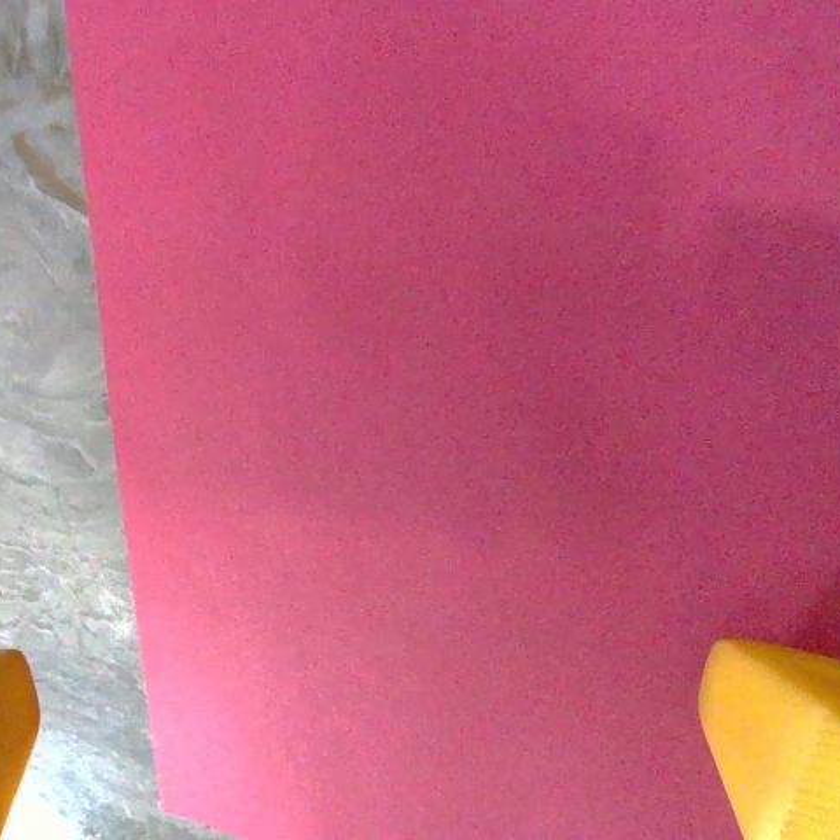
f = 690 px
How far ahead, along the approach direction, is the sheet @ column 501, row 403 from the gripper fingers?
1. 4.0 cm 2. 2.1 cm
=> 2
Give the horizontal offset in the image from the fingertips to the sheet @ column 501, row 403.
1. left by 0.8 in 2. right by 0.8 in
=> 2
